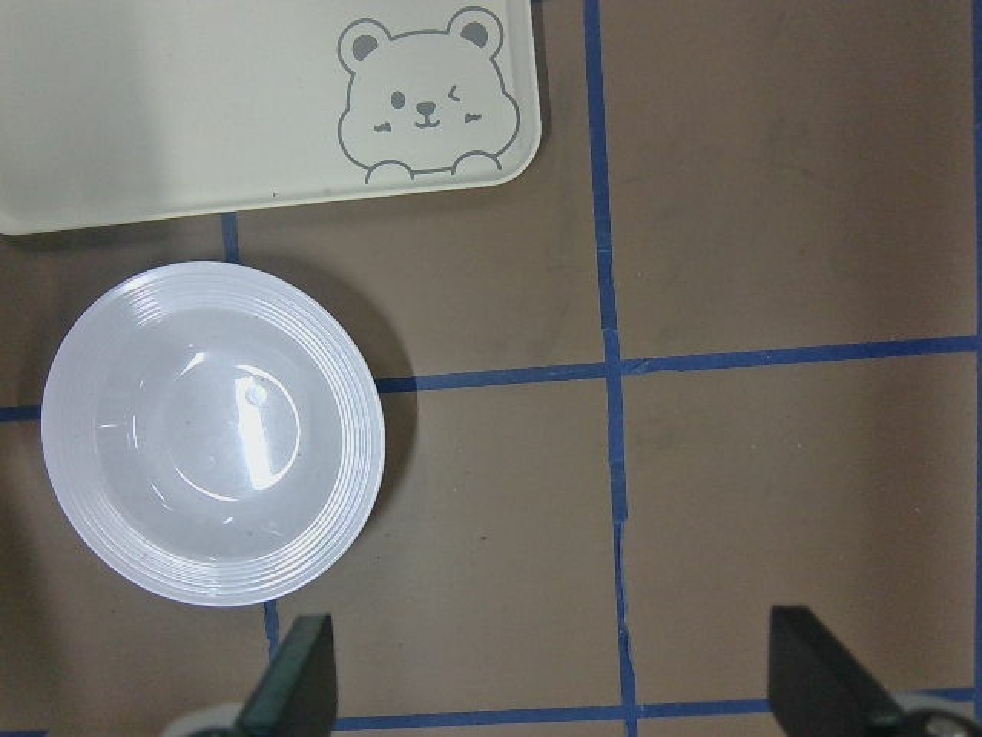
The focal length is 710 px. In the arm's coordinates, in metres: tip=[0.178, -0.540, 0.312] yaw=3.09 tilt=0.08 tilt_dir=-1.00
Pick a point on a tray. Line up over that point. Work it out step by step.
Tray: at (148, 111)
Where the gripper would land: (536, 433)
Error right in the image ≈ -0.246 m
Error up in the image ≈ 0.215 m
Image right, in the arm's axes = (cos(yaw), sin(yaw)) = (cos(3.09), sin(3.09)) = (-0.999, 0.052)
Image up, in the arm's axes = (-sin(yaw), cos(yaw)) = (-0.052, -0.999)
Move = error right × image right + error up × image up = -0.246 × (-0.999, 0.052) + 0.215 × (-0.052, -0.999) = (0.235, -0.228) m
Target = tip + move = (0.178, -0.540) + (0.235, -0.228) = (0.413, -0.768) m
Length of the move = √(0.235² + (-0.228)²) = 0.327 m
Lined up before the move (within 0.02 m)? 0.327 ≥ 0.02, so no
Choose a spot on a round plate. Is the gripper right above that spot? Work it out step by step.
Round plate: at (212, 433)
Where the gripper would land: (536, 433)
Error right in the image ≈ -0.218 m
Error up in the image ≈ 0.004 m
Image right, in the arm's axes = (cos(yaw), sin(yaw)) = (cos(3.09), sin(3.09)) = (-0.999, 0.052)
Image up, in the arm's axes = (-sin(yaw), cos(yaw)) = (-0.052, -0.999)
Move = error right × image right + error up × image up = -0.218 × (-0.999, 0.052) + 0.004 × (-0.052, -0.999) = (0.218, -0.015) m
Target = tip + move = (0.178, -0.540) + (0.218, -0.015) = (0.396, -0.555) m
Length of the move = √(0.218² + (-0.015)²) = 0.219 m
Lined up (within 0.02 m)? 0.219 ≥ 0.02, so no
